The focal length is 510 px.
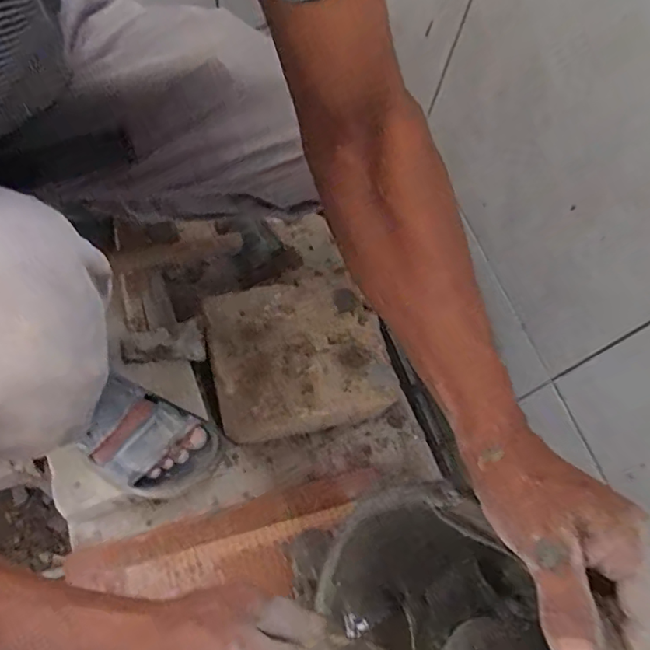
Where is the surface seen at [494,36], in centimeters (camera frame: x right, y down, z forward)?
(17.6, -30.5, 61.6)

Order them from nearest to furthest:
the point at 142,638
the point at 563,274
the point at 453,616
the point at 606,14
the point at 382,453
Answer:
the point at 142,638, the point at 453,616, the point at 606,14, the point at 563,274, the point at 382,453

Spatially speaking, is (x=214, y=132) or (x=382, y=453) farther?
(x=382, y=453)

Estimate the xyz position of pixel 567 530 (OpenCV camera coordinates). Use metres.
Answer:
(0.113, 0.099, 0.251)

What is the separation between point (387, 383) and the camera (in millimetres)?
648

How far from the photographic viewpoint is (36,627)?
0.772 ft

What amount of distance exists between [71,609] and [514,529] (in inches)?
9.35

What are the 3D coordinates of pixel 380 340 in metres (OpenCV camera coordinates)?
(0.068, 0.024, 0.687)

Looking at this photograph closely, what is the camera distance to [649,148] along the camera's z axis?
0.482m

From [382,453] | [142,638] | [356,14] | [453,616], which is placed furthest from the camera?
[382,453]

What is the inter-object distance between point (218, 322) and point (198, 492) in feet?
0.745

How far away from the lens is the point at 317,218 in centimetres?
86.4

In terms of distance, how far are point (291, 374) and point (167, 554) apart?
0.873 feet

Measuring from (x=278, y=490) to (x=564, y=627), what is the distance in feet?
1.397

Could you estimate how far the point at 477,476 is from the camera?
295 millimetres

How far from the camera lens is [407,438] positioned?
69.5 cm

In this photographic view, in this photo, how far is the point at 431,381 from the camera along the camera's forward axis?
1.052 ft

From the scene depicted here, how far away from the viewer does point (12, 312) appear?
18.1cm

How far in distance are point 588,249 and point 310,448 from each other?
0.386m

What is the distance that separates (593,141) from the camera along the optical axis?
0.533 metres

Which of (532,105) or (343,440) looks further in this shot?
(343,440)

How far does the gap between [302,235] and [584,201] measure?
41.5 centimetres
